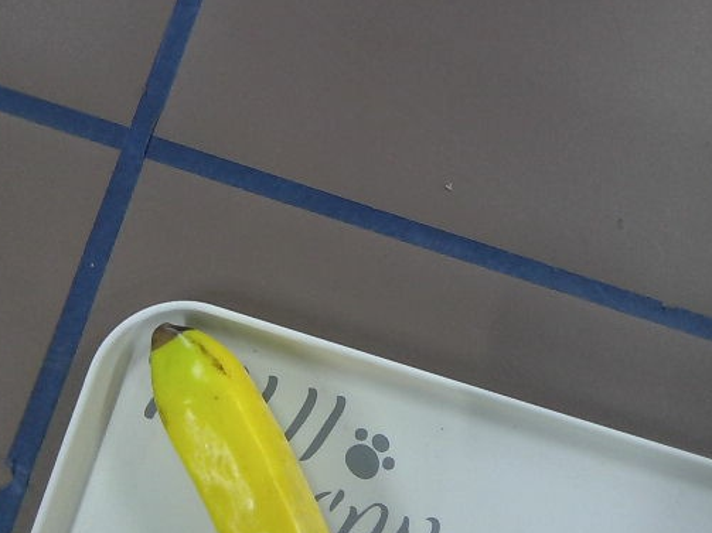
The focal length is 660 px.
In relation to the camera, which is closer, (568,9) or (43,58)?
(43,58)

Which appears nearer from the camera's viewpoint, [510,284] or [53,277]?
[53,277]

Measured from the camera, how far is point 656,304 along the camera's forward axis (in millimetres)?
287

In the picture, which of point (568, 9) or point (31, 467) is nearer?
point (31, 467)

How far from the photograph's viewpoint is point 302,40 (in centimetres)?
27.8

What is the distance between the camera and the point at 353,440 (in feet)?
0.87

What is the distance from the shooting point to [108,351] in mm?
246

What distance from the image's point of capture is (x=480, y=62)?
28.7 centimetres

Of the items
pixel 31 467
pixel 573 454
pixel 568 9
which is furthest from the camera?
pixel 568 9

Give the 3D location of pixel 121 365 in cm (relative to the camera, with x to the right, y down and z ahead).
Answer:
(-9.0, 3.8, 25.3)

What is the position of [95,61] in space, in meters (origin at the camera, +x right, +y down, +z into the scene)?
(-0.105, -0.083, 0.267)

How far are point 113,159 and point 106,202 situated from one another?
0.059 ft

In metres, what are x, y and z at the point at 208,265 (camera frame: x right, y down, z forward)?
(-0.059, -0.001, 0.265)

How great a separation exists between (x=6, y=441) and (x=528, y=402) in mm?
205

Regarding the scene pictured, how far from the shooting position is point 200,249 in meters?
0.27

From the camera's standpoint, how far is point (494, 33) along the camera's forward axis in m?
0.29

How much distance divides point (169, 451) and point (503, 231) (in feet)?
0.53

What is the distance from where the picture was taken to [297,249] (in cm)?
27.0

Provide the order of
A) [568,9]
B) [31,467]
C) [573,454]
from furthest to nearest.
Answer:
[568,9] → [573,454] → [31,467]

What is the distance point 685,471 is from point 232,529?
18.9 centimetres

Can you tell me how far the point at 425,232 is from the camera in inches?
10.90

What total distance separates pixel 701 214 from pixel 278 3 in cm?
20.8

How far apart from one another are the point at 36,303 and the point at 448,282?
16.3cm
